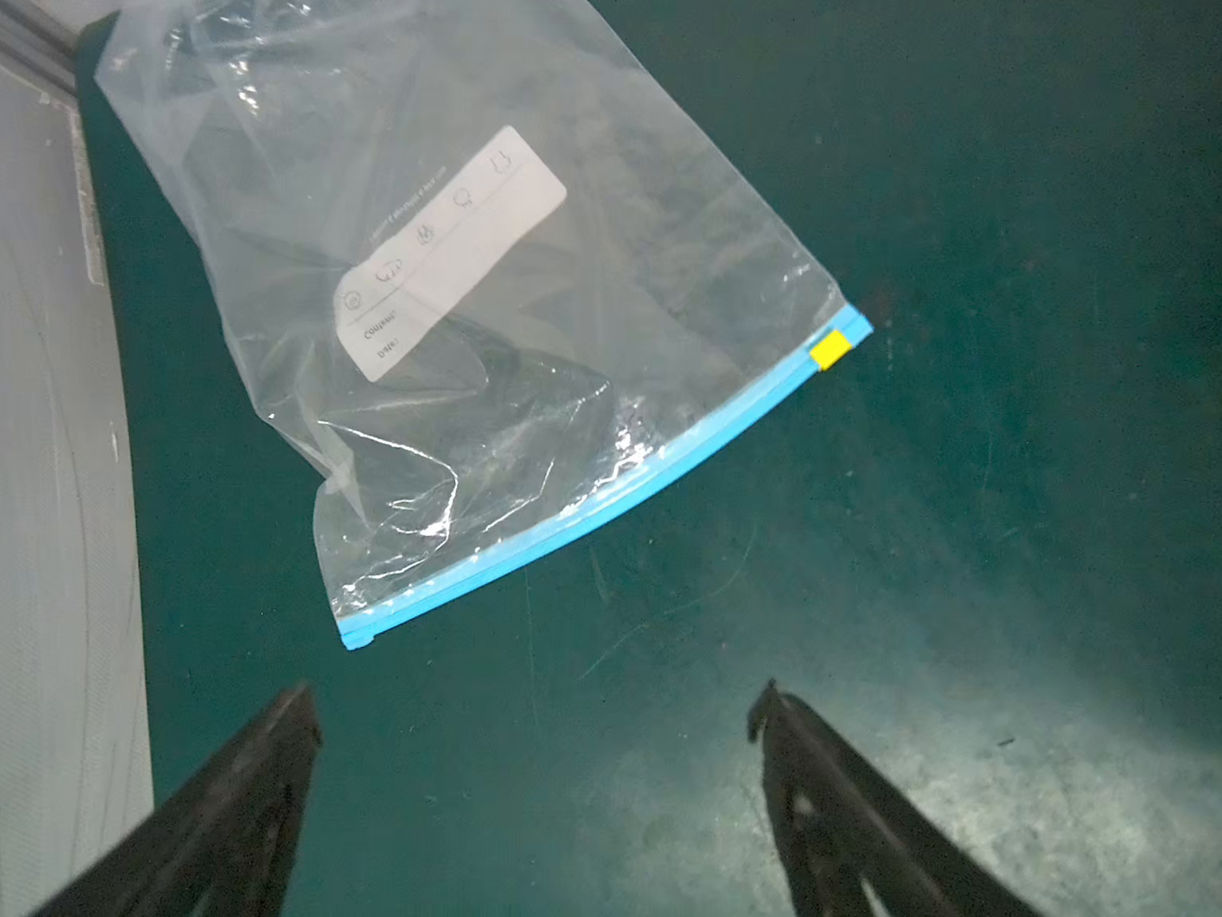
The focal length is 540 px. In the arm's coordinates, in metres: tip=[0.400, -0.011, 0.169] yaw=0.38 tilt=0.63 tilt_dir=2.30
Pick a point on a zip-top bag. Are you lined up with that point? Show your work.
Zip-top bag: at (611, 307)
Going straight down, the gripper lands at: (626, 584)
Error right in the picture: about -0.002 m
Error up in the picture: about 0.121 m
Picture right, in the arm's axes = (cos(yaw), sin(yaw)) = (cos(0.38), sin(0.38)) = (0.929, 0.371)
Picture up, in the arm's axes = (-sin(yaw), cos(yaw)) = (-0.371, 0.929)
Move = error right * picture right + error up * picture up = -0.002 * (0.929, 0.371) + 0.121 * (-0.371, 0.929) = (-0.047, 0.112) m
Target = tip + move = (0.400, -0.011) + (-0.047, 0.112) = (0.353, 0.101) m
Distance to move = sqrt((-0.047)^2 + 0.112^2) = 0.121 m
Lined up (within 0.02 m)? 0.121 >= 0.02, so no
